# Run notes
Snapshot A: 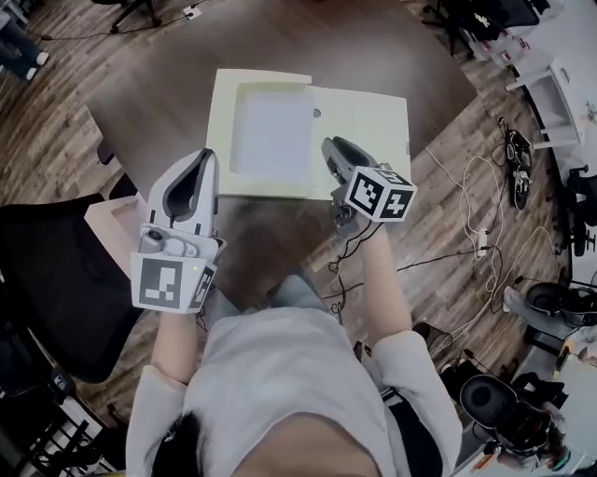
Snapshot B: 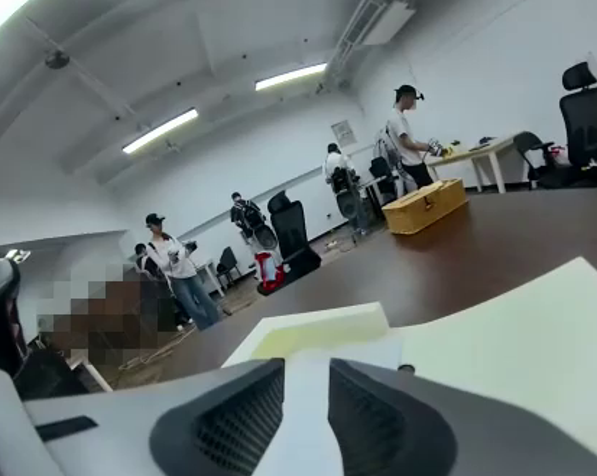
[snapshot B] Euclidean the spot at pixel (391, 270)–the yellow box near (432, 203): 0.3 meters
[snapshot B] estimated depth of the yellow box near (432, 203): 0.6 meters
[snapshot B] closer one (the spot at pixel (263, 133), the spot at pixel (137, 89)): the spot at pixel (137, 89)
